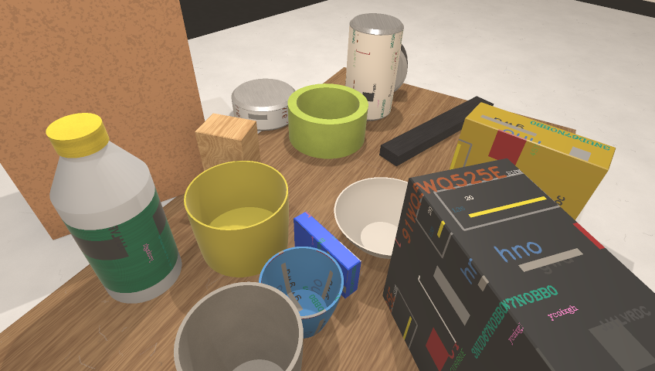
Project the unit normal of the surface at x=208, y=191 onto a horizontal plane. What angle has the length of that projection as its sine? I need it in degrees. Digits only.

88

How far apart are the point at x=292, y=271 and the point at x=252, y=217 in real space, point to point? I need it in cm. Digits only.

8.8

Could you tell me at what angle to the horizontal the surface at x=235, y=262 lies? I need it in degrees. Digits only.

87

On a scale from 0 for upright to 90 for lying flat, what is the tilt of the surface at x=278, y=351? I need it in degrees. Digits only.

7

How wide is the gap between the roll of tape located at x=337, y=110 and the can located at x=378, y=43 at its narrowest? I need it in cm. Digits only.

0.7

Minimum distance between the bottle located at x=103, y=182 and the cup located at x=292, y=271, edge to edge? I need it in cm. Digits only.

8.2

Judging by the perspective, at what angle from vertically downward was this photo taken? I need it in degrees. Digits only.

48

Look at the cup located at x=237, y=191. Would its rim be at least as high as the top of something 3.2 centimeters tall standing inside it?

Yes

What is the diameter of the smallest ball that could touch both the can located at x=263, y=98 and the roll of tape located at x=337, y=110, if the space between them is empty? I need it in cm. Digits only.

0.4

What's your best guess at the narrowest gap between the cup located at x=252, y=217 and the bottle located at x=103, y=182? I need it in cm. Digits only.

1.6

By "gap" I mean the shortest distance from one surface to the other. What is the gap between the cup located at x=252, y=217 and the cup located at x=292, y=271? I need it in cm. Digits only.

2.1

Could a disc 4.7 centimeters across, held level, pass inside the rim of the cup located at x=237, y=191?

Yes

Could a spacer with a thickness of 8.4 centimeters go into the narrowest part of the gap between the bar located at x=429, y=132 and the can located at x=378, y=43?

No

